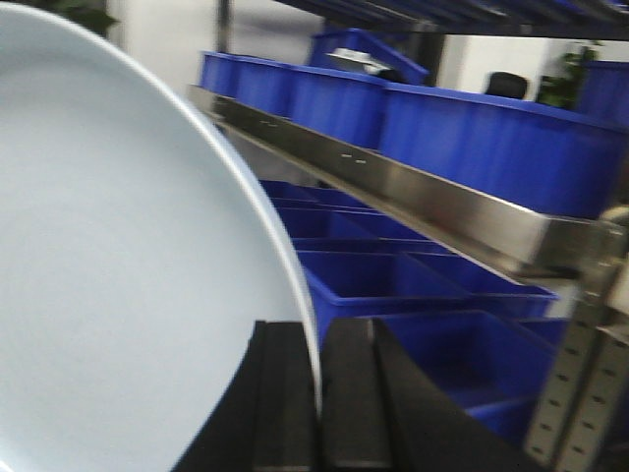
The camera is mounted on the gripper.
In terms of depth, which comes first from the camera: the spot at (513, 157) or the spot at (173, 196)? The spot at (173, 196).
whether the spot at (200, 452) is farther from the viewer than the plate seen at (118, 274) No.
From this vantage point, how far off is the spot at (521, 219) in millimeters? 727 mm.
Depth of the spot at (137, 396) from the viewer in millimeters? 146 mm.
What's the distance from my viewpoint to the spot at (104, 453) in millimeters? 148 mm.
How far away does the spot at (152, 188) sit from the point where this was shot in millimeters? 138 mm.
